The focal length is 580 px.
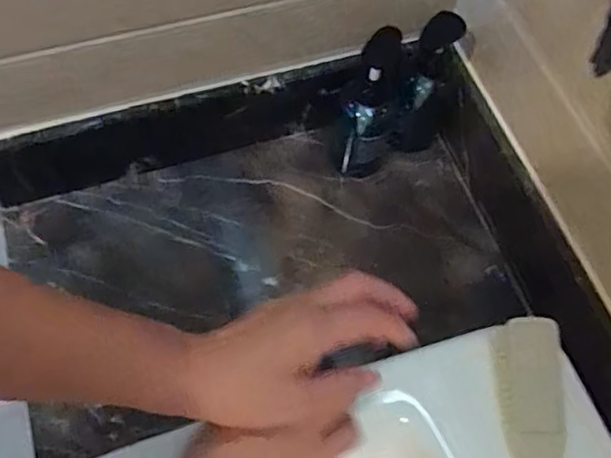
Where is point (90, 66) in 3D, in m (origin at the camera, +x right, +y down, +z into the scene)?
(-0.189, -0.143, 0.513)

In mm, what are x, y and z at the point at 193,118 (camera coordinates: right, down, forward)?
(-116, -116, 607)

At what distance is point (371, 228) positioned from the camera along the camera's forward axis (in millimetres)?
638

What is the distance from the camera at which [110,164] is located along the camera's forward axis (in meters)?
0.620

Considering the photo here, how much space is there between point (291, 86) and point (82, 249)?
0.280 metres

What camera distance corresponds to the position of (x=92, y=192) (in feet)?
2.086

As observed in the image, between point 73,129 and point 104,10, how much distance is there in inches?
5.43

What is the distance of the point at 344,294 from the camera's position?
0.371 meters

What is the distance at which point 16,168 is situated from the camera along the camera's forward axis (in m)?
0.572

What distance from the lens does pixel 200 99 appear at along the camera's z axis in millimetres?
589

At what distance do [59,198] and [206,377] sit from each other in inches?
15.13

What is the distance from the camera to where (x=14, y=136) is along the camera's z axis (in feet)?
1.796

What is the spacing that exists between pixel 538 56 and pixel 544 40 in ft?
0.049

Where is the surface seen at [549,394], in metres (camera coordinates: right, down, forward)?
(0.181, 0.123, 0.433)

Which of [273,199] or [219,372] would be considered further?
[273,199]

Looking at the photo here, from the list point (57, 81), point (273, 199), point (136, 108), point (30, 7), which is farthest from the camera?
point (273, 199)

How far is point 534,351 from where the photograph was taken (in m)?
0.442

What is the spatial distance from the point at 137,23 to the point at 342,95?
0.235 metres

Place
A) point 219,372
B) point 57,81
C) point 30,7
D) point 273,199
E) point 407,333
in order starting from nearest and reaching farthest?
point 219,372 < point 407,333 < point 30,7 < point 57,81 < point 273,199

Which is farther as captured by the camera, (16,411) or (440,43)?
(16,411)

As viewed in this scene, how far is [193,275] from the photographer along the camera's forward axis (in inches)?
23.81

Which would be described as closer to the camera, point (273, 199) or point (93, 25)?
point (93, 25)

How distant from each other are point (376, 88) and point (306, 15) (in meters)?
0.099
